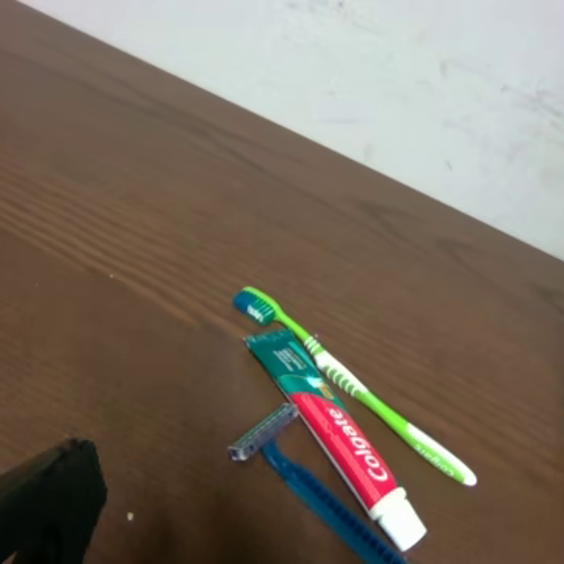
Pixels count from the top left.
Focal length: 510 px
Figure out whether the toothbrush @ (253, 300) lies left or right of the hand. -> Left
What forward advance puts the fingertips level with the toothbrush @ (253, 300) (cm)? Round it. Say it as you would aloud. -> Twenty-two centimetres
